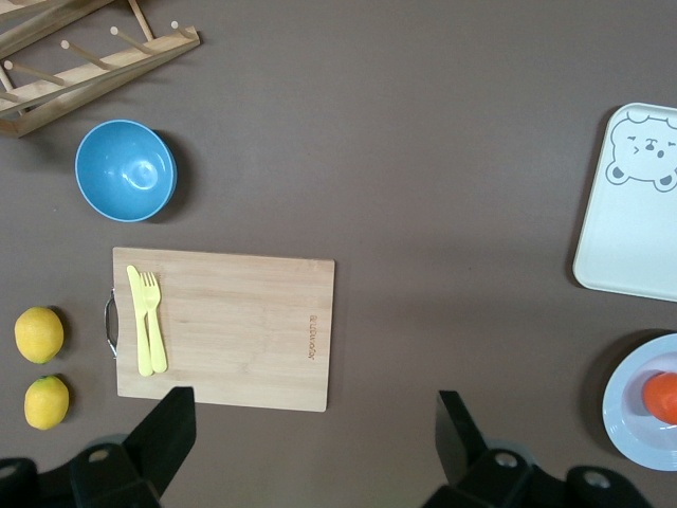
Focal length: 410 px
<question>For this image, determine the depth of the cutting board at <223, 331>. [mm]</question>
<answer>617 millimetres</answer>
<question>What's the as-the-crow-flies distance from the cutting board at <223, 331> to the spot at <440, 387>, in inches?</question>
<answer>14 inches</answer>
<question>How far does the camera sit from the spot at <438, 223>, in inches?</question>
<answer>24 inches</answer>
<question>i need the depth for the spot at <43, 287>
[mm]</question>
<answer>625 millimetres</answer>
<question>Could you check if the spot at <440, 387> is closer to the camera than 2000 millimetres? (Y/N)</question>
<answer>Y</answer>
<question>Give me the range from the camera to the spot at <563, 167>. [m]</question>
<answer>0.58 metres</answer>
